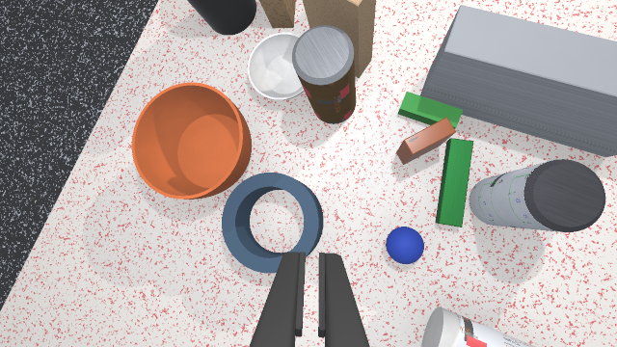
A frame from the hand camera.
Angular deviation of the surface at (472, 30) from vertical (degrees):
90
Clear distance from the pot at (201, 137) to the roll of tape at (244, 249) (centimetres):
0.8
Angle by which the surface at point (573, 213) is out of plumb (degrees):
90
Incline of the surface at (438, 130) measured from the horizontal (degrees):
0
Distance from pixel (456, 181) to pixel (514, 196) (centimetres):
9.9
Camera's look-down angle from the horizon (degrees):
79
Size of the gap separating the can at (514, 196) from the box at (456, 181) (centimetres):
0.7
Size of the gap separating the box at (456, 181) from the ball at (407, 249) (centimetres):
2.3
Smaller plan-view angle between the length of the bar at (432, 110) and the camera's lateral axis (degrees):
23
